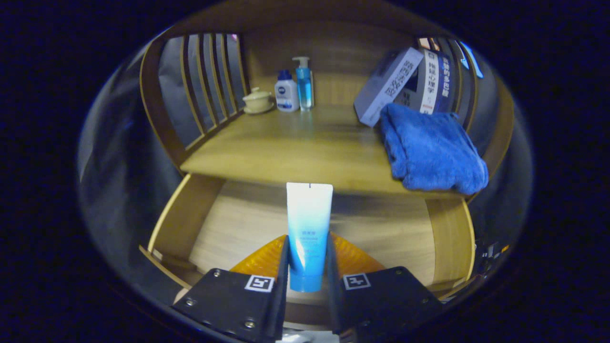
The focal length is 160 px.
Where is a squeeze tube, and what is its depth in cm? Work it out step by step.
Location: (309, 228)
Edges: (288, 237), (327, 238)
Size in the image = √((327 - 288)² + (238 - 237)²) = 39 px
True size ≈ 3.3 cm
Distance = focal length · true size / size in the image = 160 · 3.3 / 39 = 13.5 cm
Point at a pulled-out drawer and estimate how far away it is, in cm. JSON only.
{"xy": [181, 214], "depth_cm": 21.5}
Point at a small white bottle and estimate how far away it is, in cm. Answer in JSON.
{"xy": [286, 93], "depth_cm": 33.9}
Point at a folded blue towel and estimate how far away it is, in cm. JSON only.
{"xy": [429, 147], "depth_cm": 14.9}
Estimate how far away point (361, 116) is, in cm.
30.6
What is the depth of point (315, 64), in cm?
33.1
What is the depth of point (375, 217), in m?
0.276
